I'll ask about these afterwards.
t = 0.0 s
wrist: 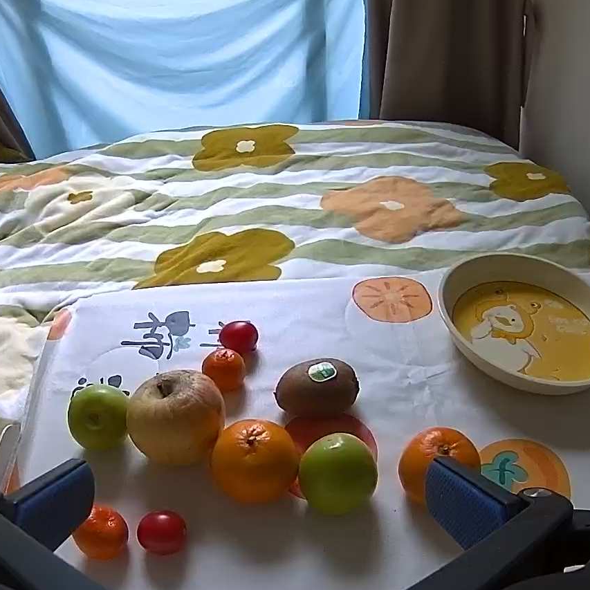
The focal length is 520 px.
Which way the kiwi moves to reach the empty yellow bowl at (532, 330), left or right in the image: right.
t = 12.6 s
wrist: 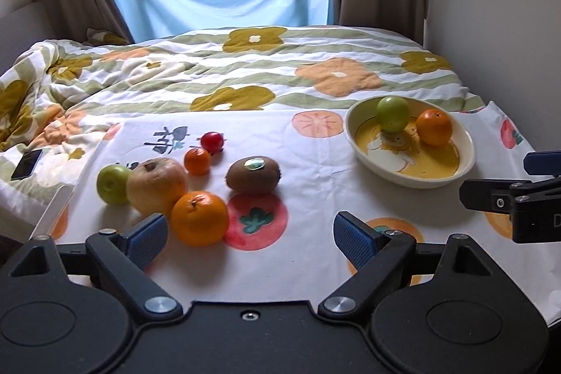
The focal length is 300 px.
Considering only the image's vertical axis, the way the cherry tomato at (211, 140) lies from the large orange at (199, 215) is up.
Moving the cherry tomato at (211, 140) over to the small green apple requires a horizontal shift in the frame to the left.
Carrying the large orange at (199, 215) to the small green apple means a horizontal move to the left in the frame.
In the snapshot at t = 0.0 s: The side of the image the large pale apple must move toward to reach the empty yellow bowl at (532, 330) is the right.
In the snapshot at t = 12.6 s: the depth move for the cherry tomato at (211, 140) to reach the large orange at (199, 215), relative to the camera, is closer
